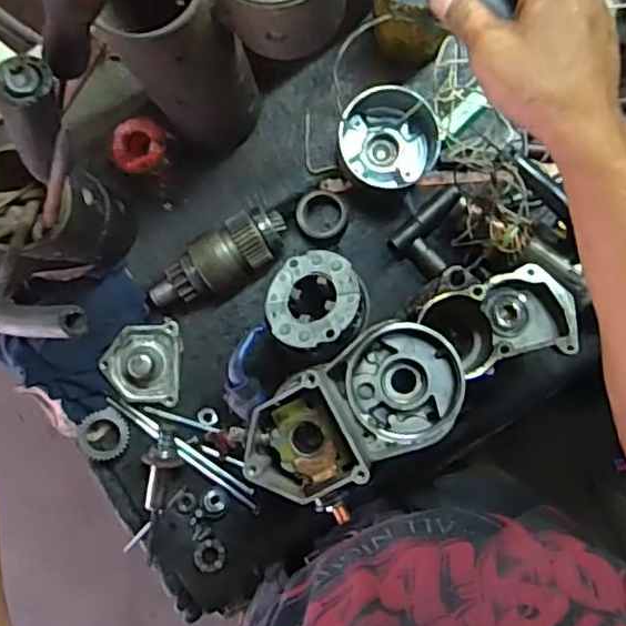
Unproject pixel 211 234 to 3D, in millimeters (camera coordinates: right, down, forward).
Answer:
(-95, -73, 628)

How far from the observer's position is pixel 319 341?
1.695 ft

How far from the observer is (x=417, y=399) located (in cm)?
52.7

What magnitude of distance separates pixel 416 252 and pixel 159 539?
37.4cm

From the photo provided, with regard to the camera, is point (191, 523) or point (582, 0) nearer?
point (582, 0)

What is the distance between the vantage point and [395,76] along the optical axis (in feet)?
2.167

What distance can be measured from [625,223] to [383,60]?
1.199 feet

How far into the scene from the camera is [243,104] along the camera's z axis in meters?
0.614

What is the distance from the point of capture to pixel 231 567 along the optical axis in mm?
651

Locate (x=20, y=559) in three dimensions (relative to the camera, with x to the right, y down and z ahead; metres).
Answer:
(-0.624, 0.527, 1.438)

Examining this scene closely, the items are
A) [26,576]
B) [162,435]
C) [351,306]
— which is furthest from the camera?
[26,576]

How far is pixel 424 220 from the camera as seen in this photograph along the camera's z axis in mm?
656

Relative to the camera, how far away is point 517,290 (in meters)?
0.585

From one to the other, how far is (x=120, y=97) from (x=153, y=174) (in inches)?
3.52

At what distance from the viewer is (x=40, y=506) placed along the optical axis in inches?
57.76

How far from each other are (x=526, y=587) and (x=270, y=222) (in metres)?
0.389

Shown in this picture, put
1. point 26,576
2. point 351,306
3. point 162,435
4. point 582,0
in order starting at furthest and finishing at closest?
point 26,576, point 162,435, point 351,306, point 582,0

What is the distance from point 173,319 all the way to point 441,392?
28.7cm

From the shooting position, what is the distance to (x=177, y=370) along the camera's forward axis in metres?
0.666

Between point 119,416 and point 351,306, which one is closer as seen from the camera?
point 351,306

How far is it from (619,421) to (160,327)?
430mm

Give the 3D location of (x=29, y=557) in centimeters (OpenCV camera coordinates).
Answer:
(-61.0, 52.6, 144.8)

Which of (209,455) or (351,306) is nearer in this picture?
(351,306)
